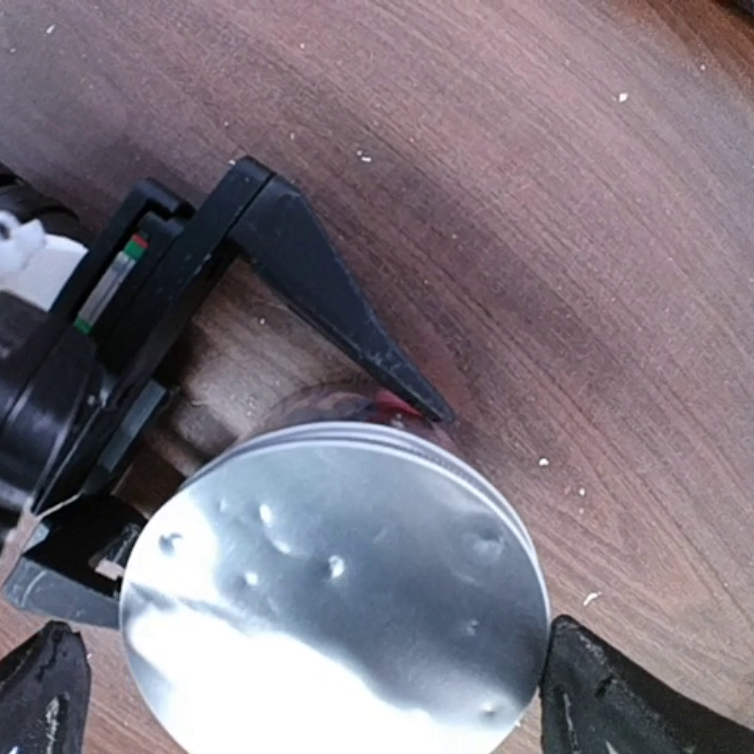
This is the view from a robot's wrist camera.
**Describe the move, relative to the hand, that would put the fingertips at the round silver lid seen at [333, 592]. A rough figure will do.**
4 millimetres right / 15 millimetres up / 4 millimetres forward.

